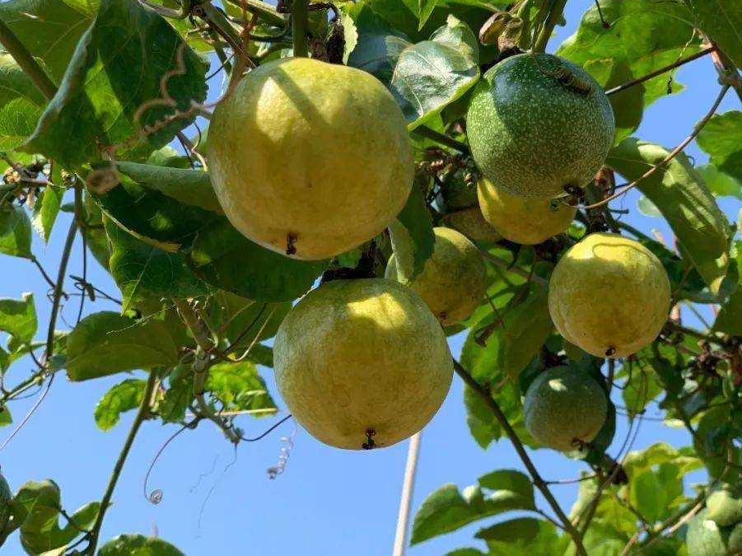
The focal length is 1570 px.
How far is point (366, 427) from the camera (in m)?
0.561
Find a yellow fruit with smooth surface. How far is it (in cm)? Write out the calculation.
Location: (309, 157)
Opposite edges: (211, 122), (408, 193)
Apparent size = sqrt((408 - 211)^2 + (193 - 122)^2) = 209 px
Actual size: about 6.8 cm
Distance = focal length * actual size / apparent size = 1570 * 6.8 / 209 = 51.1 cm
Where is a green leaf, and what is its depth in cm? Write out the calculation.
Location: (119, 86)
Opposite edges: (63, 165), (164, 21)
Apparent size = sqrt((164 - 63)^2 + (165 - 21)^2) = 176 px
Actual size: about 6.3 cm
Distance = focal length * actual size / apparent size = 1570 * 6.3 / 176 = 56.2 cm
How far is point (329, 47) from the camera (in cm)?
60.3
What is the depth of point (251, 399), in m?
1.084
